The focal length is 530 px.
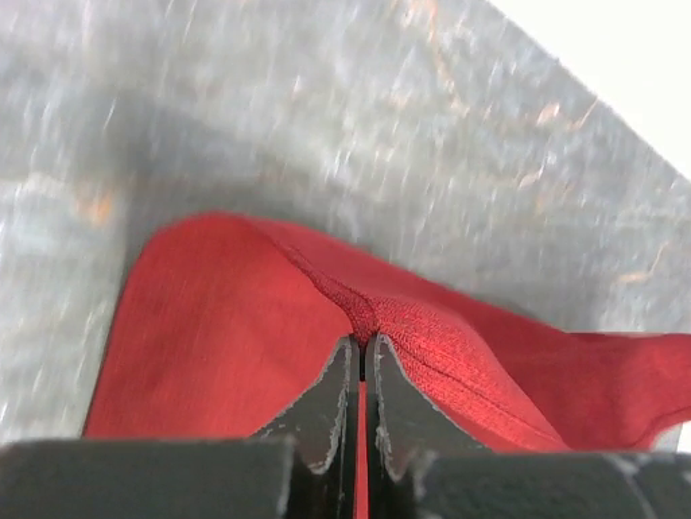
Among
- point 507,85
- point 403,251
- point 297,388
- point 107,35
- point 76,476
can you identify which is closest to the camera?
point 76,476

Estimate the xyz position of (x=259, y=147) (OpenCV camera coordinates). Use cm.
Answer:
(-5.5, -7.1, 34.3)

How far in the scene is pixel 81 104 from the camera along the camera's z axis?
0.936 ft

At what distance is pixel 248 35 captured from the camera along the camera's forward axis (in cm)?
33.2

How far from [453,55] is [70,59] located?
279 millimetres

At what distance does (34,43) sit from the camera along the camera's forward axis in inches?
10.70

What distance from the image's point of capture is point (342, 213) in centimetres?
38.3

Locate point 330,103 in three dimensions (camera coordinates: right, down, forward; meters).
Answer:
(-0.010, -0.107, 0.370)

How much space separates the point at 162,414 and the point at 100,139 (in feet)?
0.52

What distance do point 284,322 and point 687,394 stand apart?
10.75 inches

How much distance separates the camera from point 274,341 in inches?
13.53

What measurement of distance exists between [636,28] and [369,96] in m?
0.25

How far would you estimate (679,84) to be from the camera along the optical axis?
0.50 meters

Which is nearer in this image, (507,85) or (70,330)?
(70,330)

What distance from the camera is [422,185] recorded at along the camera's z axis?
423 millimetres

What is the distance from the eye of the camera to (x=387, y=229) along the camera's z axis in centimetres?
40.7

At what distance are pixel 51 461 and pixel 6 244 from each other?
282mm

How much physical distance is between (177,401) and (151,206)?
11.6cm

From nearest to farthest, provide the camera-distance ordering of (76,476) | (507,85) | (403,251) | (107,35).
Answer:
(76,476)
(107,35)
(403,251)
(507,85)

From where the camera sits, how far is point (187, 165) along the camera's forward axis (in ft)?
1.05

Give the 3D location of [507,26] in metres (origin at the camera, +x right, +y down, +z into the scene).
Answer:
(0.141, -0.203, 0.462)

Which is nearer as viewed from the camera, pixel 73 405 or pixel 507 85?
pixel 73 405
